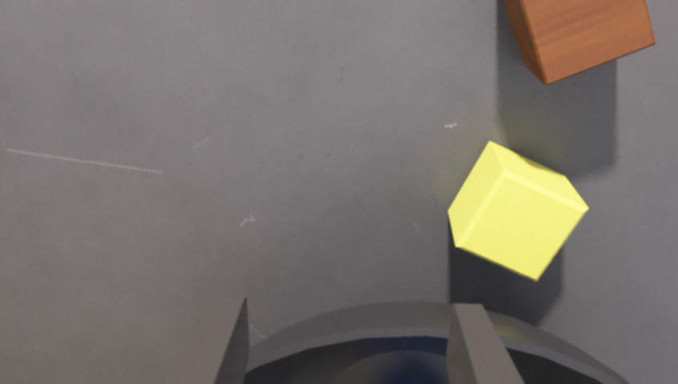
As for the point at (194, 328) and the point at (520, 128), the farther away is the point at (194, 328).
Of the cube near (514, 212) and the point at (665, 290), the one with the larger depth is the point at (665, 290).
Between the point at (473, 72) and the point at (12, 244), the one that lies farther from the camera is the point at (12, 244).
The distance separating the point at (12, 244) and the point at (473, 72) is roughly 19.2 cm.
